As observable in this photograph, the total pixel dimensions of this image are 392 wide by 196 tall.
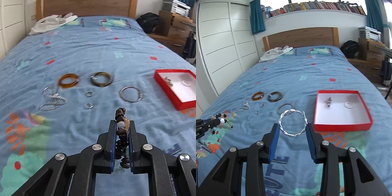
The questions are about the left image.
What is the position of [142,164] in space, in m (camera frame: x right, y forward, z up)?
(0.025, 0.061, -0.041)

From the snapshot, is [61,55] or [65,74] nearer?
[65,74]

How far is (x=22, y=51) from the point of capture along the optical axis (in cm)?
71.1

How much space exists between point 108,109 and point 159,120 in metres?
0.145

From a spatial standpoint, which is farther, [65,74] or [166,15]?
[166,15]

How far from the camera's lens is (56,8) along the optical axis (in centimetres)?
132.8

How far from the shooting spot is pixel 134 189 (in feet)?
0.587

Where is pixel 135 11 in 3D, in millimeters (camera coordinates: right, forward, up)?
(516, 1431, 1348)

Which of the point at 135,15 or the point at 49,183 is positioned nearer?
the point at 49,183

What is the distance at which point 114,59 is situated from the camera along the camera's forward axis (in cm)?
55.8

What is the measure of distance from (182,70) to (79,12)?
1.638 metres

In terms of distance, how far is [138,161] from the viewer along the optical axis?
64 millimetres

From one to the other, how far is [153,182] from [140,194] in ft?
0.664

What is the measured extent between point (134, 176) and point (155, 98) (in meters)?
0.251

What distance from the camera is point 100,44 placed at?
0.709 meters

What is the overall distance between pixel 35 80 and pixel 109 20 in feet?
4.024

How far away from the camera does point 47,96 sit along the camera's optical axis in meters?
0.371

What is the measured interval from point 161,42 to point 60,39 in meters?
1.476

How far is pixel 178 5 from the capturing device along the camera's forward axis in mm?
1129

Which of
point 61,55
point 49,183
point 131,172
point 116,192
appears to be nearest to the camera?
point 49,183

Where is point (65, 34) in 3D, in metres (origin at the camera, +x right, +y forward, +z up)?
(-0.326, 0.960, 0.569)

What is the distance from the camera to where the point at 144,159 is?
6.5cm

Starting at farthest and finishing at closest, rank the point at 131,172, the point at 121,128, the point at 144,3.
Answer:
1. the point at 144,3
2. the point at 131,172
3. the point at 121,128
